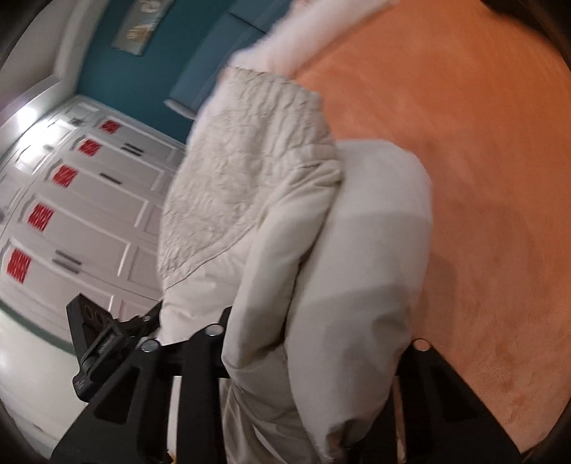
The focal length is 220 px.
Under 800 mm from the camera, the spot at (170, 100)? no
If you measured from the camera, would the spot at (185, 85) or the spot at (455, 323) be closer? the spot at (455, 323)
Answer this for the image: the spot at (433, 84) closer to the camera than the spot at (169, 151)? yes
